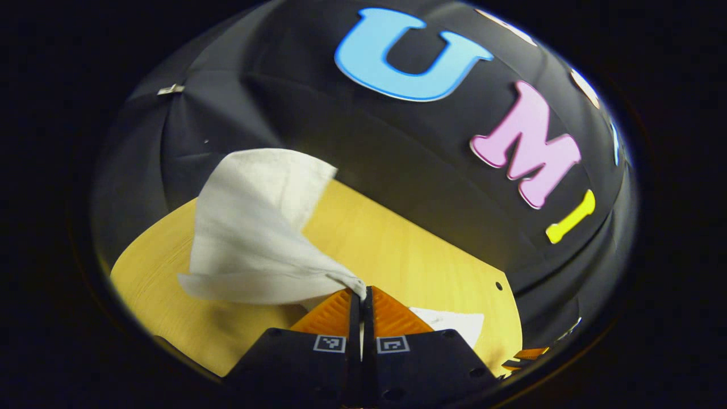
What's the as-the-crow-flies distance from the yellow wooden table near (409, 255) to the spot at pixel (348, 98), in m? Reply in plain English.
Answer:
distance from the yellow wooden table near (409, 255) to the spot at pixel (348, 98) is roughly 0.481 meters
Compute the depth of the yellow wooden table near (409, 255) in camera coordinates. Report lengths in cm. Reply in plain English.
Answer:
The estimated depth of the yellow wooden table near (409, 255) from the camera is 45.6 centimeters.
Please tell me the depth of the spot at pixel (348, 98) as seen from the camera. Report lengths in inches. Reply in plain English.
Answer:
Relative to the camera, the spot at pixel (348, 98) sits at a depth of 14.4 inches.
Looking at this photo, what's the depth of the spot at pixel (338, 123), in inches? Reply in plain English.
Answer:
The spot at pixel (338, 123) sits 17.2 inches from the camera.
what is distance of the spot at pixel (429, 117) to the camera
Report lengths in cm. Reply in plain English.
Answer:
From the lens, the spot at pixel (429, 117) is about 34.3 centimeters away.
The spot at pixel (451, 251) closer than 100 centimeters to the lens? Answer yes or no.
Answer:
yes
